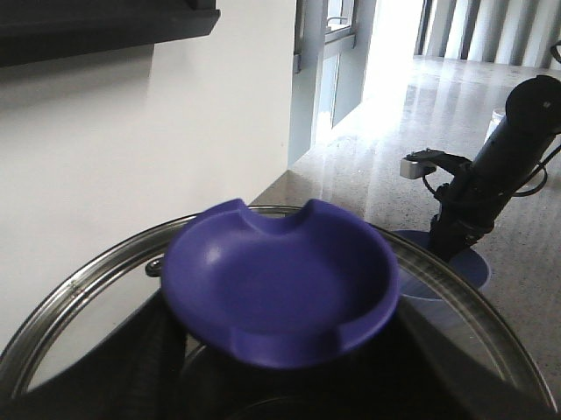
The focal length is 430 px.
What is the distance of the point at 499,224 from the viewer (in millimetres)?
731

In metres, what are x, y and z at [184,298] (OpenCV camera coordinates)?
(-0.020, 0.022, 0.091)

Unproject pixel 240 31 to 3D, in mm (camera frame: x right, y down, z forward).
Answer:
(-55, -219, 592)

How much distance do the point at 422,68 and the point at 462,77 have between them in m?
0.207

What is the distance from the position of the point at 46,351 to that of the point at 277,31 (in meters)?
0.642

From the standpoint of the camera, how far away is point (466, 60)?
2244mm

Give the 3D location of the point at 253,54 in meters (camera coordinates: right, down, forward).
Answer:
(-0.040, -0.205, 0.642)

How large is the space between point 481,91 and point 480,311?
1.660m

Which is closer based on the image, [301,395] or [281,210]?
[301,395]

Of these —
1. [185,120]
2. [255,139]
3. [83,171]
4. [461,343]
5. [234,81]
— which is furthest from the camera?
[255,139]

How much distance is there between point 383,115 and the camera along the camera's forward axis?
4.147ft

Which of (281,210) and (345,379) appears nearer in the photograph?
(345,379)

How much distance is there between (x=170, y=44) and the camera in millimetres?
461

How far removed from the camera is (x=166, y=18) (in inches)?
13.44

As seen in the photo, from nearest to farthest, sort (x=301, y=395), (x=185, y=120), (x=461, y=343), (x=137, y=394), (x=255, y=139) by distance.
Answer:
(x=137, y=394) → (x=301, y=395) → (x=461, y=343) → (x=185, y=120) → (x=255, y=139)

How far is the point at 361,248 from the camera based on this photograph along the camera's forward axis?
0.349ft

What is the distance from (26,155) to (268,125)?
1.518 feet

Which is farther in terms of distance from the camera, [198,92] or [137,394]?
[198,92]

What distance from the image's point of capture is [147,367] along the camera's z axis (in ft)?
0.259

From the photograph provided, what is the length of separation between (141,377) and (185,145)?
0.470 meters

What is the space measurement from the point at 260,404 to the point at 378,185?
0.741 meters

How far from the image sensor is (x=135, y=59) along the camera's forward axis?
41.9 centimetres

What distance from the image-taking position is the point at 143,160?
46.1 cm
